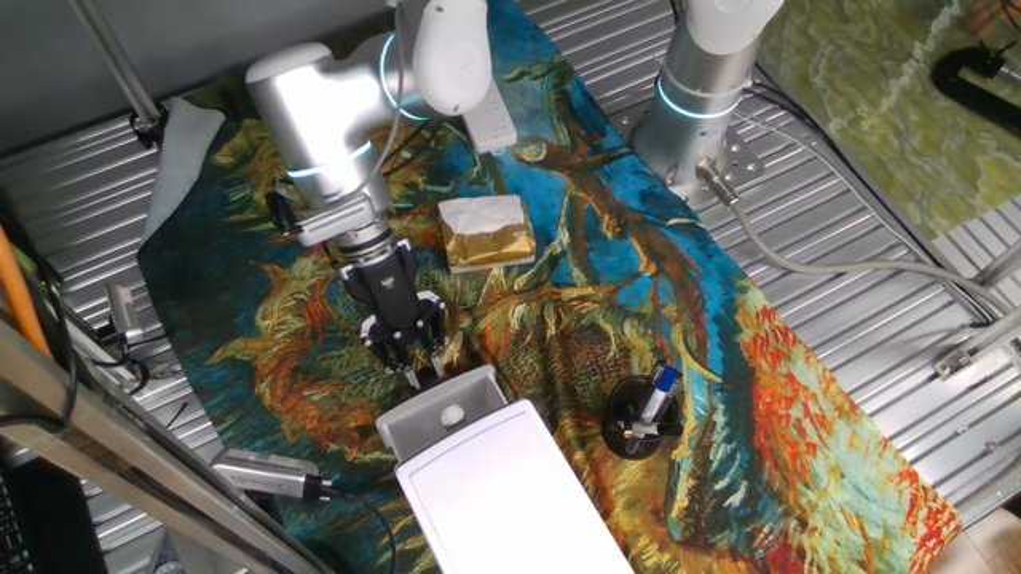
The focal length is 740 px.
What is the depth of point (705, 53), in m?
0.979
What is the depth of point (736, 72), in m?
1.006
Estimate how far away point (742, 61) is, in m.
0.990
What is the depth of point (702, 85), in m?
1.026
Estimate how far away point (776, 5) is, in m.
0.889
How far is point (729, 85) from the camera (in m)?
1.027
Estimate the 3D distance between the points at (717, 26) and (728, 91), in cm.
12.7
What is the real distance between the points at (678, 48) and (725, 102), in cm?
11.1
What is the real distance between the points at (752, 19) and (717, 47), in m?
0.063
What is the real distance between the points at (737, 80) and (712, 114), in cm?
6.5
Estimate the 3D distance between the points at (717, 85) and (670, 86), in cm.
7.2
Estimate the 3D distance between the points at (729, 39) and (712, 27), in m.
0.028
